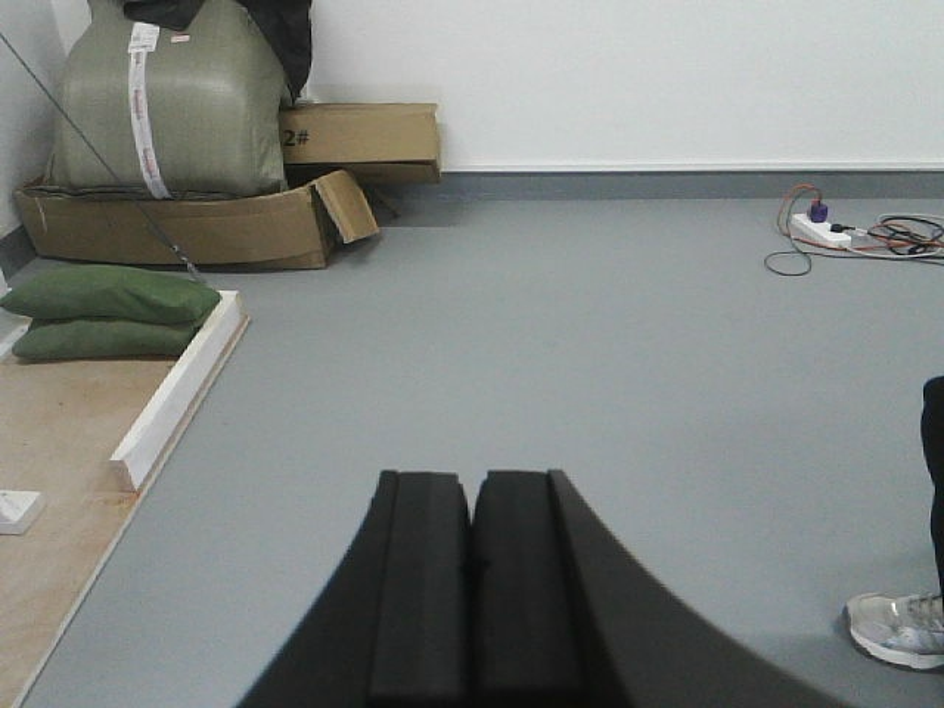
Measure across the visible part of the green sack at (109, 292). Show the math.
Real size ≈ 12.9 cm
Endpoints: (109, 317), (111, 265)
Apparent size = √((111 − 109)² + (317 − 265)²) = 52 px
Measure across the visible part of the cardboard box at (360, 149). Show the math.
Real size ≈ 24.7 cm
Endpoints: (360, 103), (360, 182)
Apparent size = 182 − 103 = 79 px
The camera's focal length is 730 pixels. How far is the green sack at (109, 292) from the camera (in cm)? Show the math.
Distance from the camera = focal length × real size / apparent size = 730 × 12.9 / 52 = 181.1 cm
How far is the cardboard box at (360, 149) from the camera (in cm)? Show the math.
Distance from the camera = focal length × real size / apparent size = 730 × 24.7 / 79 = 228.2 cm
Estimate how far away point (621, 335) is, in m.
1.86
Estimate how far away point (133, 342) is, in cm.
175.0
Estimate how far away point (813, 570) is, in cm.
122.9
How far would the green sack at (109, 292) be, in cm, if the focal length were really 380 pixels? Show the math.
Distance from the camera = focal length × real size / apparent size = 380 × 12.9 / 52 = 94.3 cm
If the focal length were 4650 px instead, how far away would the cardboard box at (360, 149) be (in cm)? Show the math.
Distance from the camera = focal length × real size / apparent size = 4650 × 24.7 / 79 = 1453.9 cm
